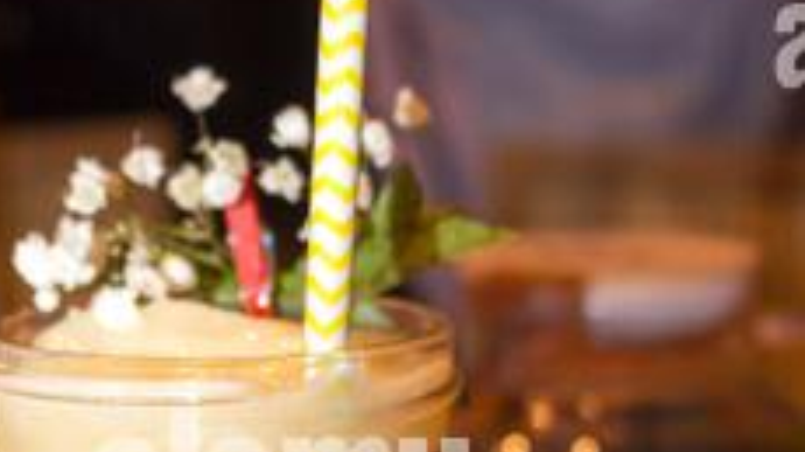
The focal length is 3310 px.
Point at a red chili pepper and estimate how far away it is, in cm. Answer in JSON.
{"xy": [250, 250], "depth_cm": 48.3}
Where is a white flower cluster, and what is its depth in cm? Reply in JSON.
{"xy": [187, 190], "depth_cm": 48.4}
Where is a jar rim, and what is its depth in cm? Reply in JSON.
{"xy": [215, 369], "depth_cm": 45.4}
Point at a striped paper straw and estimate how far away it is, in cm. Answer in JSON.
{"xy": [341, 43], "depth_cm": 45.2}
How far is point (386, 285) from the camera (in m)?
0.49
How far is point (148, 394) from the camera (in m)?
0.45
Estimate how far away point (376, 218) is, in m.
0.49
